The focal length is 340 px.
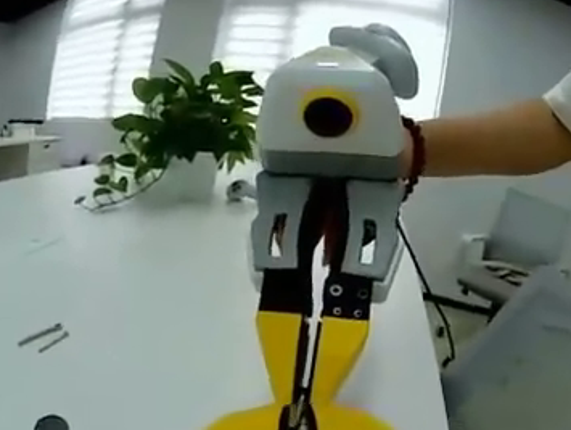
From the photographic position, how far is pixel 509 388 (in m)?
0.223

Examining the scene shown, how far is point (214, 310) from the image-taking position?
0.367 m

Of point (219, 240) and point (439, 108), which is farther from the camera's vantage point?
point (439, 108)

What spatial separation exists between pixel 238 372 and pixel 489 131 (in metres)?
0.313

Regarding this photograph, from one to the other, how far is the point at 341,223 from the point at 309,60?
0.086 metres

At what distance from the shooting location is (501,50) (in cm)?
186.6

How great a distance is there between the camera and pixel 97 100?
3014 mm

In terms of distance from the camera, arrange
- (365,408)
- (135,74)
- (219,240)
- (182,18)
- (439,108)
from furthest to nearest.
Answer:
(135,74)
(182,18)
(439,108)
(219,240)
(365,408)

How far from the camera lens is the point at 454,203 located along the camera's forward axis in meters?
2.179

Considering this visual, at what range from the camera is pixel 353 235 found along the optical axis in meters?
0.165

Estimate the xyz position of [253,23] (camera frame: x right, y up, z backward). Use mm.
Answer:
(-262, 1562, -2447)

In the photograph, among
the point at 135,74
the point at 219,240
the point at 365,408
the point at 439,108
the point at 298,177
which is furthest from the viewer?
the point at 135,74

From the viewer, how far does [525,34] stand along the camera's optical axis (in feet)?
5.816

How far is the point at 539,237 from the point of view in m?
1.620

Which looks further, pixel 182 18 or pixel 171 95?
pixel 182 18

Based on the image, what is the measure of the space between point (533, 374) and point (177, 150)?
770mm

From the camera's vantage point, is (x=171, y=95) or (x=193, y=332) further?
(x=171, y=95)

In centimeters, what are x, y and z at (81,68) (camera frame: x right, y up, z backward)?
(-223.4, 168.8, -302.9)

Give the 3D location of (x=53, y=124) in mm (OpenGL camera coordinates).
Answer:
(-2632, 1114, -3153)

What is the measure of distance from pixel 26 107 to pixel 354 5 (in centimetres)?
402.3

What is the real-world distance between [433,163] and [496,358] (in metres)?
0.191

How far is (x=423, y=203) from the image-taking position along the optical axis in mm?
2250

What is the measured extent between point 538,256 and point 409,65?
206.5 cm
